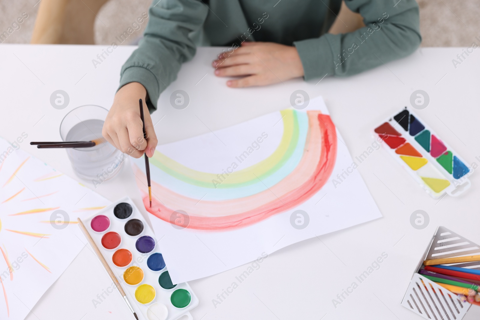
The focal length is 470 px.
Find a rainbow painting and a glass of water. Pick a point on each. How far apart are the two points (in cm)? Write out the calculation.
Rainbow painting: pixel (251, 191), depth ≈ 63.9 cm
Glass of water: pixel (96, 155), depth ≈ 62.1 cm
Gap in the image plane ≈ 20.9 cm
Depth gap = 63.9 - 62.1 = 1.8 cm
Straight-line distance = √(gap in the image plane² + depth gap²) = √(20.9² + 1.8²) = 21.0 cm
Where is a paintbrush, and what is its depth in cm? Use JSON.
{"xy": [145, 153], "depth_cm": 62.0}
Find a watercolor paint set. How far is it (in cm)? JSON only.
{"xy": [424, 155], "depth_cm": 66.3}
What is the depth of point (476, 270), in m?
0.560
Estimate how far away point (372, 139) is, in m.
0.682
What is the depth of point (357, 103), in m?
0.710
